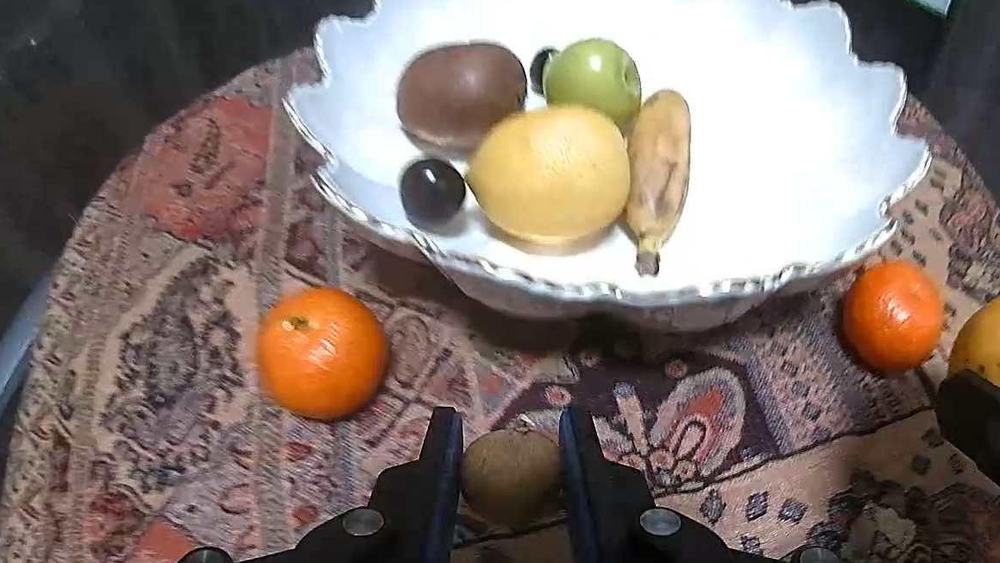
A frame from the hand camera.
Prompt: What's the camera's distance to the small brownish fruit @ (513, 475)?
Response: 109 millimetres.

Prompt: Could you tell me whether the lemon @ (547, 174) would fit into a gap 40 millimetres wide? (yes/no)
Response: No.

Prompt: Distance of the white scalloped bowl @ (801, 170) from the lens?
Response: 229 millimetres.

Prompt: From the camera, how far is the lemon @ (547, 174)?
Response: 187 millimetres.

